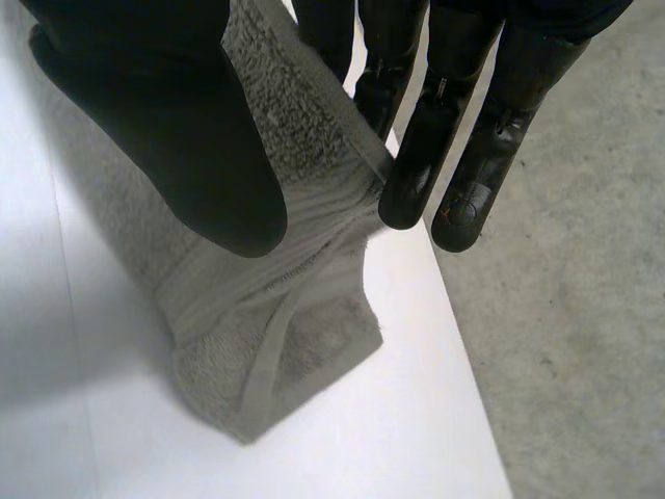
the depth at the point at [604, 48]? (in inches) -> 20.9 inches
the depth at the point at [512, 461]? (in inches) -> 23.2 inches
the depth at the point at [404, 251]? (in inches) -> 22.3 inches
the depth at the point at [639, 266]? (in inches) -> 19.9 inches
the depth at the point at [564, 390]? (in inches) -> 21.8 inches
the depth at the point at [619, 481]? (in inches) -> 20.4 inches
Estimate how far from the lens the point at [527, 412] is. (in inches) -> 22.8 inches
